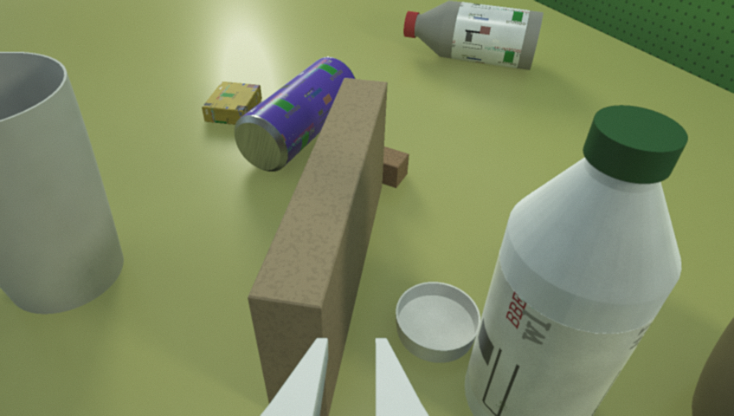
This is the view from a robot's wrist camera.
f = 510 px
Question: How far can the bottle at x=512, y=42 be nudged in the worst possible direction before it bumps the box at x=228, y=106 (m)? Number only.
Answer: 0.195

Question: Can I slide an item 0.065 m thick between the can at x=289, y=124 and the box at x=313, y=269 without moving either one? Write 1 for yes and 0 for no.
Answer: 0

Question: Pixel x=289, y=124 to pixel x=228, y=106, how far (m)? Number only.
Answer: 0.105

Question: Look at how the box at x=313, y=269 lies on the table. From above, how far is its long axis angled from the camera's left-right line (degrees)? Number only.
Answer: 81

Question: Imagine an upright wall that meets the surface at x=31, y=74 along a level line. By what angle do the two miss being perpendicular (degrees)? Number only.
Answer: 89

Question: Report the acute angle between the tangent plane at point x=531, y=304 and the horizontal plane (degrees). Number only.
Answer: 89

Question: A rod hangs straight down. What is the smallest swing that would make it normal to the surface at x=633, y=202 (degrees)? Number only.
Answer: 59

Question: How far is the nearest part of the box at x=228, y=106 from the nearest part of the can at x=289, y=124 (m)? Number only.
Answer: 0.031

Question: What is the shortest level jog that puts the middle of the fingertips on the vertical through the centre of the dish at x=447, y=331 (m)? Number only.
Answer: 0.116

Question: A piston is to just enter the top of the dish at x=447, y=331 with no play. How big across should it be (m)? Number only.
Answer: 0.049

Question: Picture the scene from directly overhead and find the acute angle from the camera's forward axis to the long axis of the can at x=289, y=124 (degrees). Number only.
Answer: 25

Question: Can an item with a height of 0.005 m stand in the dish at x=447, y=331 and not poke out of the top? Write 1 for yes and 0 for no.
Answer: 1

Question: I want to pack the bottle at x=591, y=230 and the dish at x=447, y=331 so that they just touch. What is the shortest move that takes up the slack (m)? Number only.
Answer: 0.004

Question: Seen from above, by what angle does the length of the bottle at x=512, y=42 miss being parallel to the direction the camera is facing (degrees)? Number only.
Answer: 74

